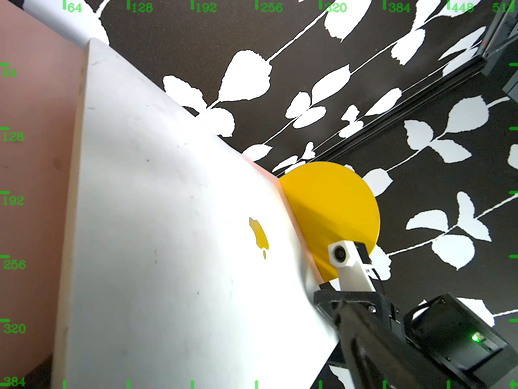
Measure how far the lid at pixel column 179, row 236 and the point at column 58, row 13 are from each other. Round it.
0.29 m

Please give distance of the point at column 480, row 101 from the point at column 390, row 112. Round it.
0.19 m

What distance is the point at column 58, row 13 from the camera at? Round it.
0.21 m

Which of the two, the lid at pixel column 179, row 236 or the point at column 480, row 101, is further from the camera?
the point at column 480, row 101

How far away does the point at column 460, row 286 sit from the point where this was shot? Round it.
0.60 m

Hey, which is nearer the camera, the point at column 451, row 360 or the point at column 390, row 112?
the point at column 451, row 360

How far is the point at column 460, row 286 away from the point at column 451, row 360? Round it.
0.45 m

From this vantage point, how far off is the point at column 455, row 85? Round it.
0.66 m

